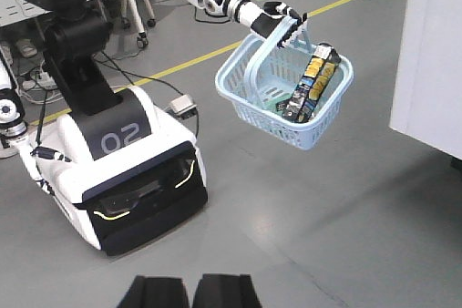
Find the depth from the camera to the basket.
About 107.2cm from the camera.
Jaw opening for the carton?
6.3cm
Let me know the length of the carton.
Approximately 19.0cm.
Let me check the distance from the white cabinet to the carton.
Around 27.0cm, point to point.
